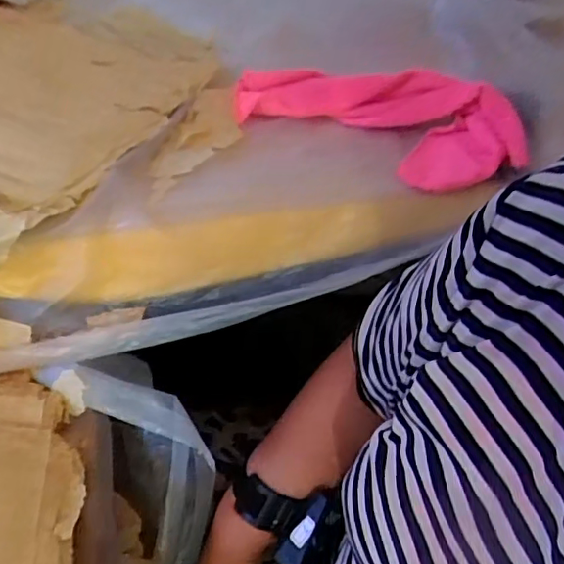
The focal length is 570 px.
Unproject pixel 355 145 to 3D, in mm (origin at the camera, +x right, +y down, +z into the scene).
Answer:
(80, -148, 612)

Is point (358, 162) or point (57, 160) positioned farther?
point (358, 162)

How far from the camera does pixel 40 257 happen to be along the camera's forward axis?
0.508 metres

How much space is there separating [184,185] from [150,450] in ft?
0.859

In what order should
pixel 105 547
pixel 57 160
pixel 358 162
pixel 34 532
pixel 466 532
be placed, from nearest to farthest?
pixel 466 532
pixel 34 532
pixel 105 547
pixel 57 160
pixel 358 162

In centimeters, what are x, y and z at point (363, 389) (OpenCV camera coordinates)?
(6.6, 8.6, 45.4)

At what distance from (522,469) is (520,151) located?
391 mm

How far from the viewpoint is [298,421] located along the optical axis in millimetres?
513

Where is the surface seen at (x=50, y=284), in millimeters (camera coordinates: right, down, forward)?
(-213, 2, 520)

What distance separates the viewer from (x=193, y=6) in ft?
2.769

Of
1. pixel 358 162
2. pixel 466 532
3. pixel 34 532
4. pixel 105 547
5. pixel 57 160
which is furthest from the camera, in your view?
pixel 358 162

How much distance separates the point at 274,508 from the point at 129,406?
16.4 cm

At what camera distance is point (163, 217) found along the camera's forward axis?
53.9cm

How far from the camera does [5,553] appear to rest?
15.85 inches

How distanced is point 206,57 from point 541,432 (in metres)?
0.600

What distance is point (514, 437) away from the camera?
266 millimetres

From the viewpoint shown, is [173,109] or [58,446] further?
[173,109]

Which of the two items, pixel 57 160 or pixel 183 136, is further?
pixel 183 136

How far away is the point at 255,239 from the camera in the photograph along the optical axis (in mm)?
555

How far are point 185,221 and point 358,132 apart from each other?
0.223 meters

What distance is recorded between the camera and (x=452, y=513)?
28.7 centimetres

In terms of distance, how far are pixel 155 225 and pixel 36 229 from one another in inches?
4.06

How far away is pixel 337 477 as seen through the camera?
49.1 cm
